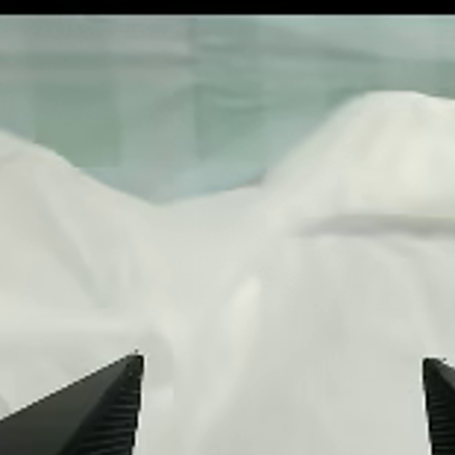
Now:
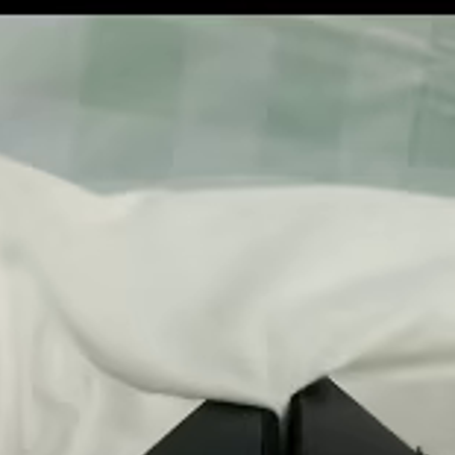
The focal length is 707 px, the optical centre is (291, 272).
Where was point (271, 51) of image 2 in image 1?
[35, 99]
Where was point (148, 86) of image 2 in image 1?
out of view
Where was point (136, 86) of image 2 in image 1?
out of view
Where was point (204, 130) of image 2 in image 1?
out of view
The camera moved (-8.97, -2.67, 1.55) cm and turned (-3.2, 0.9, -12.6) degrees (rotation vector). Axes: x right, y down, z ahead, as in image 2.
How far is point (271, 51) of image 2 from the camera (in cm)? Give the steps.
Match in image 1: (35, 99)
Lens distortion: small
Without the rotation = (35, 99) rotated by (3.2, -0.9, 12.6) degrees = (67, 1)
Parallax in x = 67 - 271 = -204 px
Pixels from centre = 67 - 291 = -224 px
Depth = (focal length × move right - pixels from centre × move ahead) / parallax = (707 × (-8.97) - (-224) × 1.55) / (-204) = (-6341.79 - (-347.2)) / (-204) = -5994.59 / (-204) = 29.4 cm
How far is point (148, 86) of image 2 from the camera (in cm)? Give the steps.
Match in image 1: out of view, so can't triangulate
Depth by eye ≈ 27.4 cm
